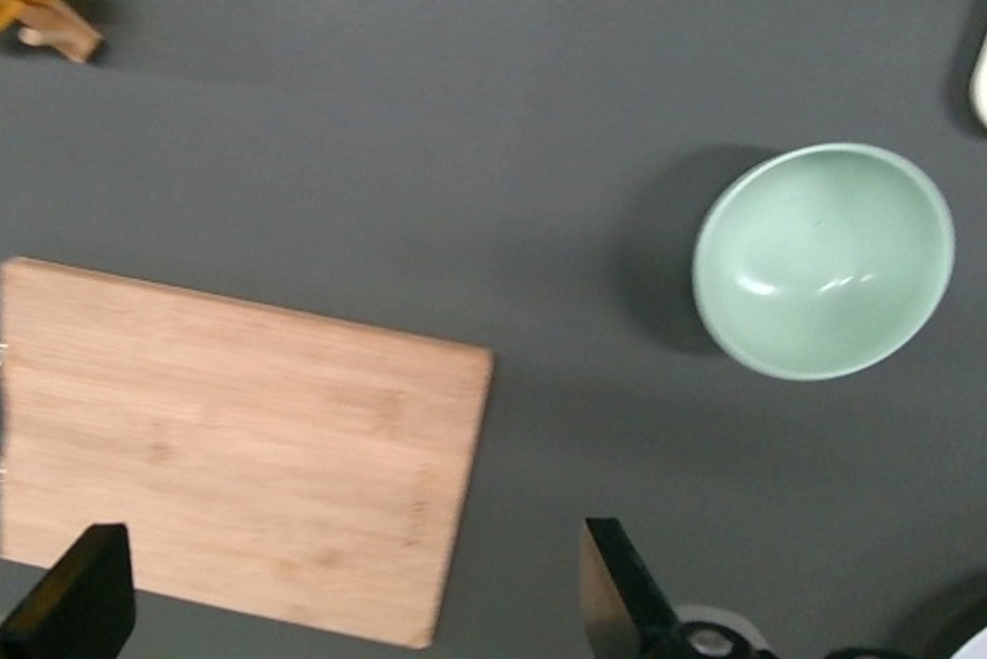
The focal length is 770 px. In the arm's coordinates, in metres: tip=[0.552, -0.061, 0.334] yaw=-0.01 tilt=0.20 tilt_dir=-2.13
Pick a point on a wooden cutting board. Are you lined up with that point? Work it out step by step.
Wooden cutting board: pixel (279, 454)
Going straight down, the gripper lands at: (446, 240)
Gap right in the image ≈ -0.116 m
Gap up in the image ≈ -0.149 m
Image right, in the arm's axes = (cos(yaw), sin(yaw)) = (cos(-0.01), sin(-0.01)) = (1.000, -0.010)
Image up, in the arm's axes = (-sin(yaw), cos(yaw)) = (0.010, 1.000)
Move = gap right · image right + gap up · image up = -0.116 · (1.000, -0.010) + (-0.149) · (0.010, 1.000) = (-0.117, -0.148) m
Target = tip + move = (0.552, -0.061) + (-0.117, -0.148) = (0.435, -0.209) m
Length of the move = √((-0.117)² + (-0.148)²) = 0.189 m
Lined up (within 0.02 m)? 0.189 ≥ 0.02, so no
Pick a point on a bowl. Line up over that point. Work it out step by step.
Bowl: pixel (824, 251)
Going straight down, the gripper lands at: (446, 240)
Gap right in the image ≈ 0.230 m
Gap up in the image ≈ -0.005 m
Image right, in the arm's axes = (cos(yaw), sin(yaw)) = (cos(-0.01), sin(-0.01)) = (1.000, -0.010)
Image up, in the arm's axes = (-sin(yaw), cos(yaw)) = (0.010, 1.000)
Move = gap right · image right + gap up · image up = 0.230 · (1.000, -0.010) + (-0.005) · (0.010, 1.000) = (0.230, -0.007) m
Target = tip + move = (0.552, -0.061) + (0.230, -0.007) = (0.782, -0.068) m
Length of the move = √(0.230² + (-0.007)²) = 0.230 m
Lined up already (within 0.02 m)? 0.230 ≥ 0.02, so no
